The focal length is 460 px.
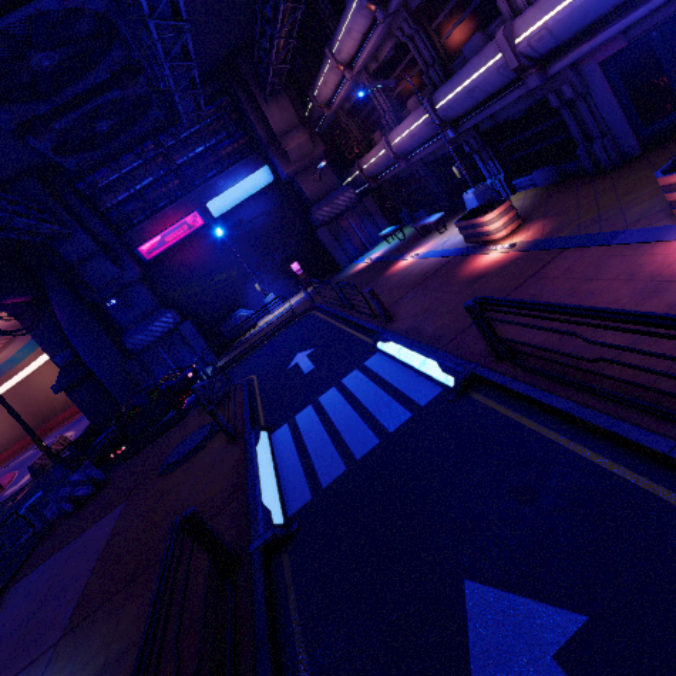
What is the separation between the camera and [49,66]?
13139 millimetres

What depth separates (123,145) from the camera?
2368cm

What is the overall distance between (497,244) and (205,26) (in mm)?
16044

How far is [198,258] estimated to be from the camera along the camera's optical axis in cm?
2888

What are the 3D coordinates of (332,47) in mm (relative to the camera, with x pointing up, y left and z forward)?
(12782, 244, 18816)

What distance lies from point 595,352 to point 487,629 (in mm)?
3517

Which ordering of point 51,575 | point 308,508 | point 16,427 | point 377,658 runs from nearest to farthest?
point 377,658 < point 308,508 < point 51,575 < point 16,427

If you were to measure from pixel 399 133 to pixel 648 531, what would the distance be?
18306mm

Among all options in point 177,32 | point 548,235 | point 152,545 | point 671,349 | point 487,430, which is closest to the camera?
point 671,349

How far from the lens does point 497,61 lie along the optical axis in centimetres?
1154

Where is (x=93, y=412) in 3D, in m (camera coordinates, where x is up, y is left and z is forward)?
(-4.07, 13.98, 27.60)

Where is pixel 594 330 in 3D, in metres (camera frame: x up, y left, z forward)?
(0.12, -3.57, 6.16)

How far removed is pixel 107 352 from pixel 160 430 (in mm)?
7517

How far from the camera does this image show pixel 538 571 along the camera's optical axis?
4147 mm

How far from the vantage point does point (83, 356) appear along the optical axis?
982 inches

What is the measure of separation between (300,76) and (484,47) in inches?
725

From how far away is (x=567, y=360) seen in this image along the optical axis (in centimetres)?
600

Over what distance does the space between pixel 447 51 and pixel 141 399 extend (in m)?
17.7

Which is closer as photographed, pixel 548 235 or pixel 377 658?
pixel 377 658

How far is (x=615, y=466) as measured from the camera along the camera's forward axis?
14.7 feet

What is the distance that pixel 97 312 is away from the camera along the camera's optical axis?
89.3ft

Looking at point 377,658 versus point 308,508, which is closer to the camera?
point 377,658

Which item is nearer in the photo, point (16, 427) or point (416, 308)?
point (416, 308)
